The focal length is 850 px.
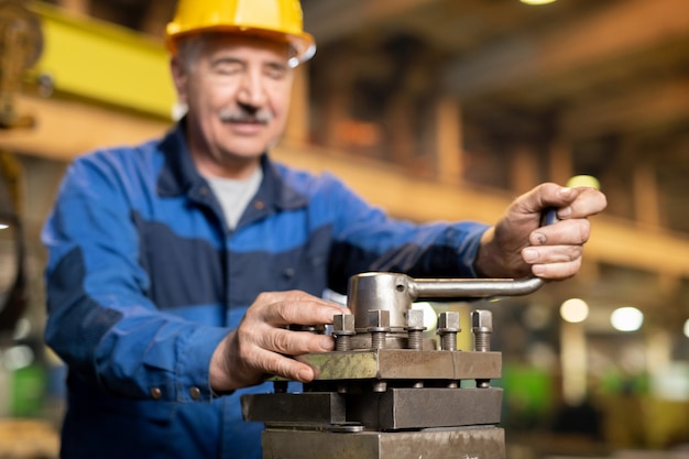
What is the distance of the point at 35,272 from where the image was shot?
5.10m

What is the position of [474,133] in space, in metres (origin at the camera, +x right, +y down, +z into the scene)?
(0.89, -0.65, 5.74)

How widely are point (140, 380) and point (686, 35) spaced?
318 centimetres

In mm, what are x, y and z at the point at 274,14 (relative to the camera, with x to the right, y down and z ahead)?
(-136, -418, 1648)

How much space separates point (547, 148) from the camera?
17.7ft

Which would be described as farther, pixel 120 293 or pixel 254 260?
pixel 254 260

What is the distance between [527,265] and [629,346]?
8487 mm

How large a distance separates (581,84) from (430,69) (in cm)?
100

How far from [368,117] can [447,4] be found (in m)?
1.38

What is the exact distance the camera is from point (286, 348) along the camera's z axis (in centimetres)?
95

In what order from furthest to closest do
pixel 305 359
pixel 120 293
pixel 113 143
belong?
pixel 113 143, pixel 120 293, pixel 305 359

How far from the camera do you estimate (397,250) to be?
1591mm

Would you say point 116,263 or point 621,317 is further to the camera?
point 621,317

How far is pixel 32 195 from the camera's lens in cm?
407

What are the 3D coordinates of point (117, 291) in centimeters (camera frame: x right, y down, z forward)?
(-35, 9, 130)

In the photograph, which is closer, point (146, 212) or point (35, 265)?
point (146, 212)

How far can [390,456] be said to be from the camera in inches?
34.3

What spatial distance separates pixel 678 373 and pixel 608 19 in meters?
5.43

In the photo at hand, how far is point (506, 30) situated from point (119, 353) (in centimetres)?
400

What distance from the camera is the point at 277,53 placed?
1.65 meters

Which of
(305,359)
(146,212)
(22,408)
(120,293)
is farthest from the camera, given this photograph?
(22,408)

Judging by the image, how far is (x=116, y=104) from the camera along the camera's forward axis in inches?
138

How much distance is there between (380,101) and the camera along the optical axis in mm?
5867
